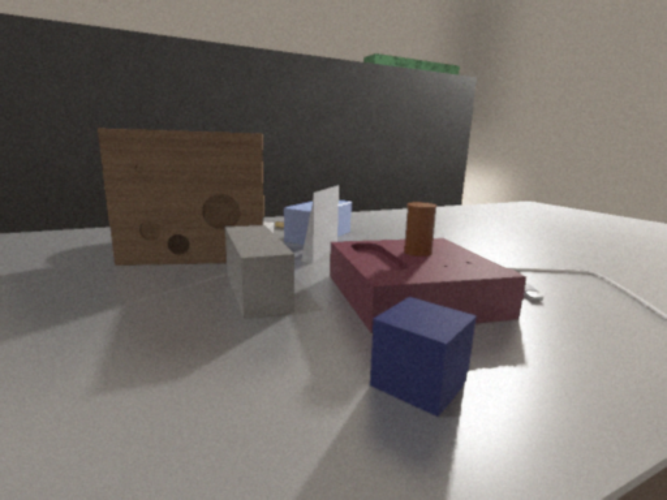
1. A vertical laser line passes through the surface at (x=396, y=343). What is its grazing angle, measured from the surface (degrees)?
0
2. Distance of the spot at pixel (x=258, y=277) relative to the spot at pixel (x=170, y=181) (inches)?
7
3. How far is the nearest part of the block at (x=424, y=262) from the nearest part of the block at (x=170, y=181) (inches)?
4
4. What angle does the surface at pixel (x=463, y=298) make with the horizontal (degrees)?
90
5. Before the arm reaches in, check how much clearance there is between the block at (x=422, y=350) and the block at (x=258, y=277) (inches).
4
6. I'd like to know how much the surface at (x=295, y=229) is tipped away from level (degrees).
90
